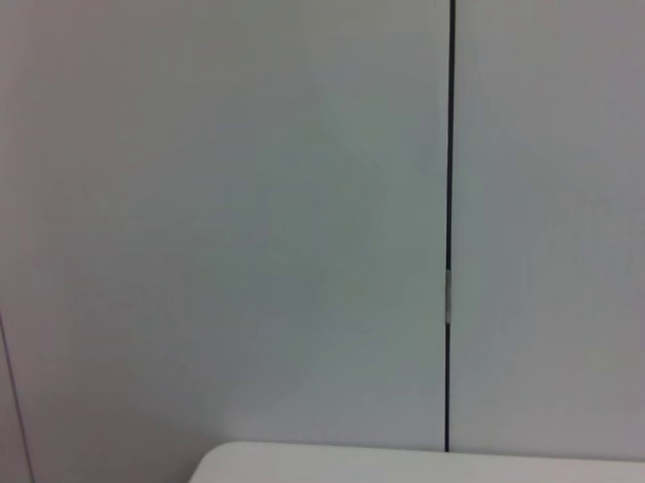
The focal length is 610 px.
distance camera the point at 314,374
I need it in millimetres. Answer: 535 millimetres.
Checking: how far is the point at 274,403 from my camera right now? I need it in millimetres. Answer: 549 millimetres.
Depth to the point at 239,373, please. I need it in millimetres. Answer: 546 millimetres.
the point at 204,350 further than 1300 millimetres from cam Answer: Nope.
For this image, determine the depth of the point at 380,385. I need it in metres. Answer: 0.528 metres.
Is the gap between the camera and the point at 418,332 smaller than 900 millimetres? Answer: Yep.
